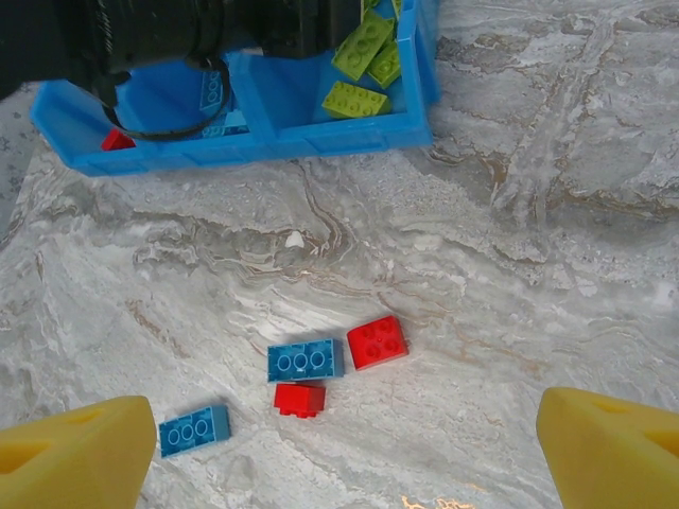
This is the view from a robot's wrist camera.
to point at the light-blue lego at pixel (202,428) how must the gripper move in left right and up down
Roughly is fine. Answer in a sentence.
Along its own axes, the gripper should go toward the light-blue lego at pixel (202,428) by 127 mm left and 232 mm down.
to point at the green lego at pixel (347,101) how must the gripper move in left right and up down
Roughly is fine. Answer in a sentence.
Along its own axes, the gripper should go toward the green lego at pixel (347,101) by 7 mm right and 35 mm up.
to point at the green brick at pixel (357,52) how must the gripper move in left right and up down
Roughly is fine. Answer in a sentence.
Along its own axes, the gripper should go toward the green brick at pixel (357,52) by 17 mm right and 80 mm up.
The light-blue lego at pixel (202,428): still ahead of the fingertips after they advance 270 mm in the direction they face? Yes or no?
No
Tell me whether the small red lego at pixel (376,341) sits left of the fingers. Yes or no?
No
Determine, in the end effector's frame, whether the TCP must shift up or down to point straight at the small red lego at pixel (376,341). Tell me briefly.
Move the gripper down.
